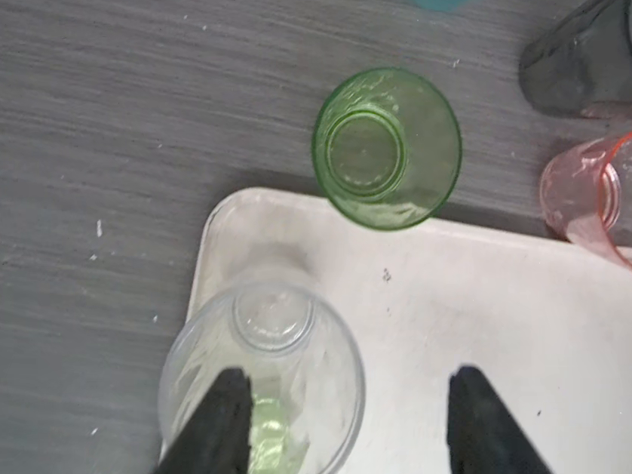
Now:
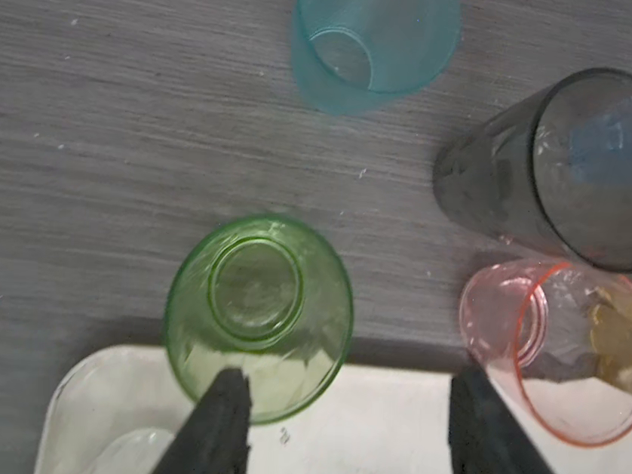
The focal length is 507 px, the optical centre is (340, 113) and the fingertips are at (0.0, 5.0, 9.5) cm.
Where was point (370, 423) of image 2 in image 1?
[459, 272]
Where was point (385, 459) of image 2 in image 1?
[470, 303]
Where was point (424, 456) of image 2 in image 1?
[504, 304]
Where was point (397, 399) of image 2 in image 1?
[483, 255]
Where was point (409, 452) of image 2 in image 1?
[492, 300]
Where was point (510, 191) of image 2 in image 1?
[602, 58]
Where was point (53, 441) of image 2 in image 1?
[205, 259]
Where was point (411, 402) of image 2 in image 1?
[494, 259]
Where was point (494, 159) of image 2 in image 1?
[586, 32]
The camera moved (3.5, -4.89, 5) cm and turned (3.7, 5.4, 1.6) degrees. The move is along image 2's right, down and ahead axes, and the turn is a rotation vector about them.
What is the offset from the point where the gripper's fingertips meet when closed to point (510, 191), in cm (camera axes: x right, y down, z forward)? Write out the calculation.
Match in image 1: (602, 58)
Lens distortion: small, but non-square pixels can throw off triangulation
Depth by eye: about 23.2 cm
Right of the camera: about 7.8 cm
Down from the camera: about 3.3 cm
Offset = (right, down, depth) - fingertips = (7.8, 3.3, 23.2) - (0.0, 5.0, 9.5) = (7.8, -1.7, 13.7) cm
Would closing now pinch that exact spot? no
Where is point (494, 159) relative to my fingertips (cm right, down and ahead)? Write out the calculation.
Match in image 1: (586, 32)
Lens distortion: small, but non-square pixels can throw off triangulation
Depth by eye: about 24.6 cm
Right of the camera = (x - centre x) * depth / focal length = (494 - 340) * 24.6 / 507 = 7.5 cm
Down from the camera = (y - centre y) * depth / focal length = (159 - 113) * 24.6 / 507 = 2.2 cm
Offset = (right, down, depth) - fingertips = (7.5, 2.2, 24.6) - (0.0, 5.0, 9.5) = (7.5, -2.8, 15.1) cm
Would closing now pinch that exact spot? no
